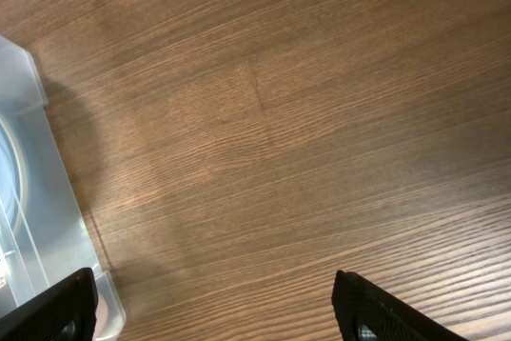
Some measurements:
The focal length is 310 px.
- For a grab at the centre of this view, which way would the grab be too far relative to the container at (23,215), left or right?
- Right.
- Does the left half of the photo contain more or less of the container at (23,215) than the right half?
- More.
